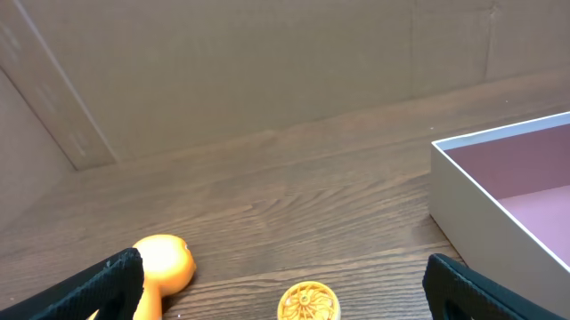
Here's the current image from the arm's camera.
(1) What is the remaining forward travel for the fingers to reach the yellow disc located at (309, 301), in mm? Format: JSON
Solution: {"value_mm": 90}
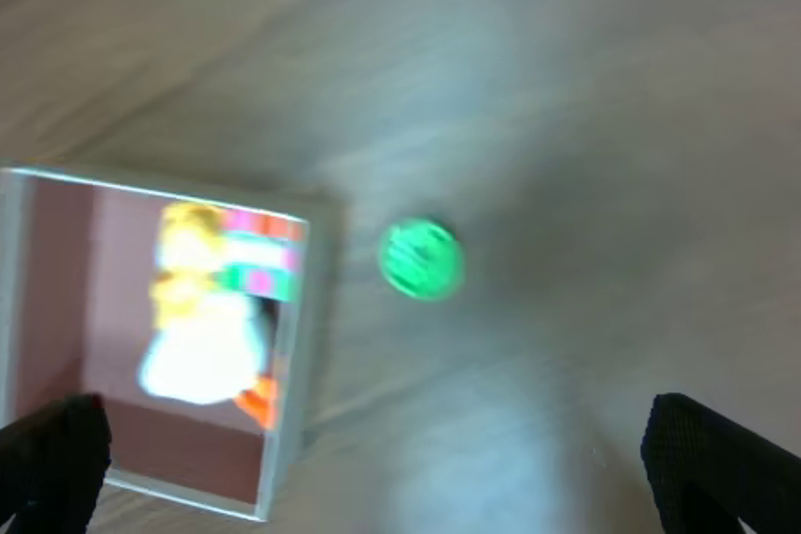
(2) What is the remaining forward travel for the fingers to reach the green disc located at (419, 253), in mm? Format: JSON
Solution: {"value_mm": 260}
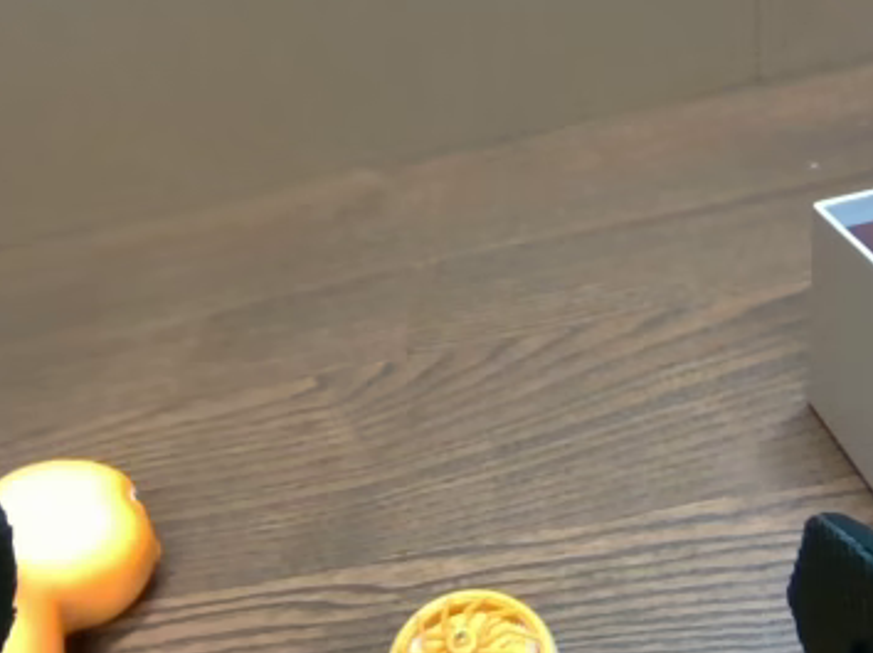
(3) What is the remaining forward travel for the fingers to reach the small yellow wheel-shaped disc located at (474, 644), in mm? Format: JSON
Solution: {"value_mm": 91}
